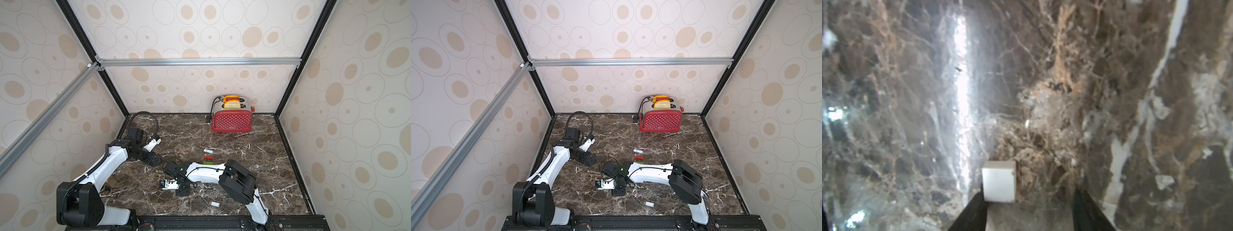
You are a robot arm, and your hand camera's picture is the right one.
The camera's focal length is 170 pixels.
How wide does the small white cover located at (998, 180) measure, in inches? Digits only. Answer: 0.7
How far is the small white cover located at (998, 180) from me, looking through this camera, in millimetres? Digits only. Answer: 93
